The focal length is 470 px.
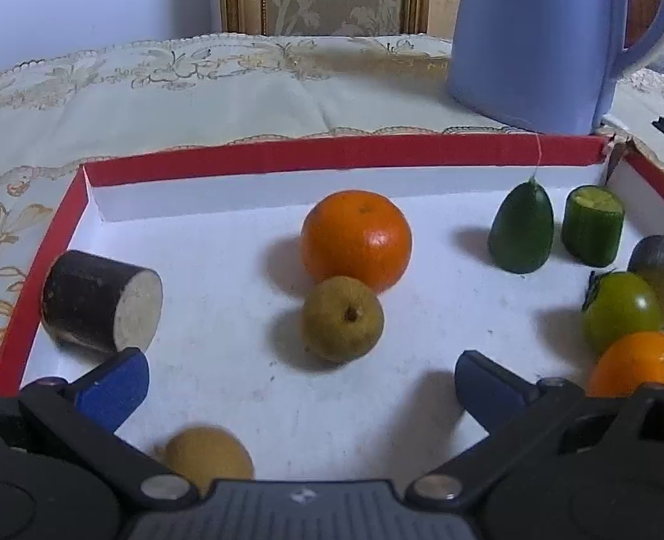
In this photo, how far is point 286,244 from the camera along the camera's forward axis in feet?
0.686

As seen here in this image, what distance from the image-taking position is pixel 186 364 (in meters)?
0.158

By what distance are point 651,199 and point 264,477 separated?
0.257m

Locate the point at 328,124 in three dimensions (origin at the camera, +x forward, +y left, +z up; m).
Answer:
(0.314, 0.002, 0.101)

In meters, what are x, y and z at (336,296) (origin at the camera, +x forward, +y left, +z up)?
(0.151, -0.002, -0.009)

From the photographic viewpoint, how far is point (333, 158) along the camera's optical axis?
0.225m

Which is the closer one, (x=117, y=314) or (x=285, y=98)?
(x=117, y=314)

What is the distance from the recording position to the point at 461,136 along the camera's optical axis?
0.233 m

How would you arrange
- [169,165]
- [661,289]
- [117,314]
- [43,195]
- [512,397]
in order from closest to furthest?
[512,397] → [117,314] → [661,289] → [169,165] → [43,195]

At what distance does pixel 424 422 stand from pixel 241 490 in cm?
9.6

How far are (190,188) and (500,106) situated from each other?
25.5cm

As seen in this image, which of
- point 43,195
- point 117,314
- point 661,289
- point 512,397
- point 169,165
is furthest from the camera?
point 43,195

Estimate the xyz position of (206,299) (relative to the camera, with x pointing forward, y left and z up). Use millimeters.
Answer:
(182, 50, -12)

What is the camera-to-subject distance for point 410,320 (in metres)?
0.180

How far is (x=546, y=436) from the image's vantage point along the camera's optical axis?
0.077 metres

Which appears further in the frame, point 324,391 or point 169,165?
point 169,165

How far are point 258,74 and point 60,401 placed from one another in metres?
0.370

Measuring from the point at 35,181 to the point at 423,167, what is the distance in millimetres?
233

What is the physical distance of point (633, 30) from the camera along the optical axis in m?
0.991

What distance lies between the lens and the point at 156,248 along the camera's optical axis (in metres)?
0.203

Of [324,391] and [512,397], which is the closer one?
[512,397]

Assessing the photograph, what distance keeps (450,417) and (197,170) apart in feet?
0.516

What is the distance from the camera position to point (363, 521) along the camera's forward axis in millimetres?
57
